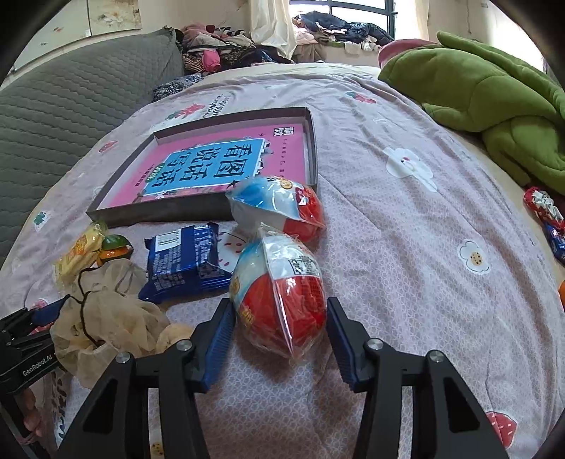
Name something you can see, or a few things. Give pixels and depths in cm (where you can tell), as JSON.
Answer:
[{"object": "blue snack pack", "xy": [187, 258], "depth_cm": 13.6}, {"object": "green blanket", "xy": [494, 99]}, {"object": "grey headboard", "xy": [71, 106]}]

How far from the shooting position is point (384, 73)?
0.469 metres

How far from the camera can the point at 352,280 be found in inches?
5.55

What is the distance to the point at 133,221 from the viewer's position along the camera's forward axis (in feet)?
0.682

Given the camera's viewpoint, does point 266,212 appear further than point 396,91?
No

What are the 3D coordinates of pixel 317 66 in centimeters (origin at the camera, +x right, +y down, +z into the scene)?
(21.2, -102.4, 90.3)

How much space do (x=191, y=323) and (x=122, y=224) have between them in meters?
0.173

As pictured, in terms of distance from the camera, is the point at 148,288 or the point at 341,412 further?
the point at 148,288

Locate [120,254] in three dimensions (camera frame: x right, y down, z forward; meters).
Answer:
(-0.149, 0.007, 0.162)

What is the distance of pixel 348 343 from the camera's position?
0.251ft

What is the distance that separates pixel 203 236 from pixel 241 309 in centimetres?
8.0

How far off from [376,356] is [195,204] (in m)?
0.185

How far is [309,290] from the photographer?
0.316ft

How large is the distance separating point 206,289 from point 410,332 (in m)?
0.136

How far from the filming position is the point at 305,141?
0.895 feet

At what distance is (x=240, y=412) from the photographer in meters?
0.094

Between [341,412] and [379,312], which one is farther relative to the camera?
[379,312]

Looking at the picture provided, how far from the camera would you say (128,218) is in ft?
0.671
